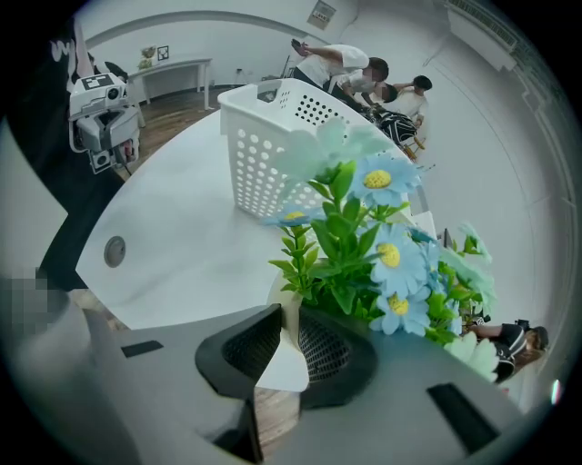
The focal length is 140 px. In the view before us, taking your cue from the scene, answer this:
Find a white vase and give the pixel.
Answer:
[283, 359]

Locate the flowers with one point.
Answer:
[377, 245]

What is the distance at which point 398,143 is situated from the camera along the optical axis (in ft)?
3.662
